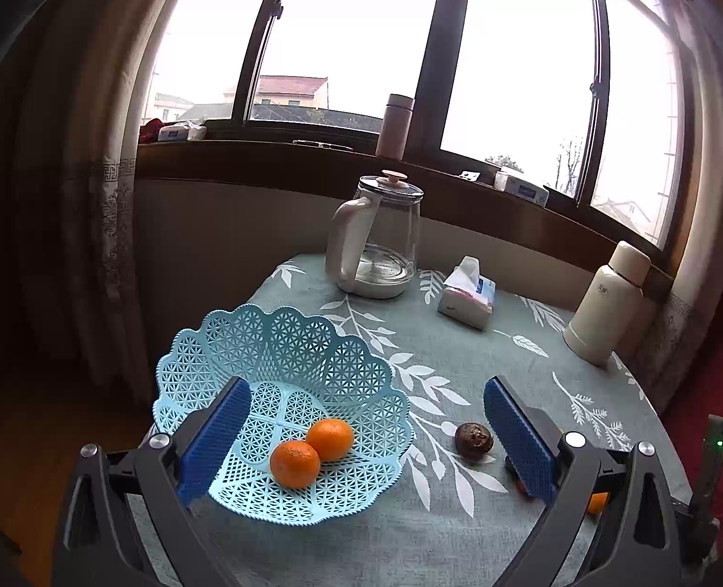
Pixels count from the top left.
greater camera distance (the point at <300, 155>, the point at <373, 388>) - the point at <300, 155>
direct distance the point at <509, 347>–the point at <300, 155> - 59.4 centimetres
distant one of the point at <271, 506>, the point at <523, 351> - the point at <523, 351>
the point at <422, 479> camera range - 22.5 centimetres
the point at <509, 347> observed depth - 43.4 centimetres
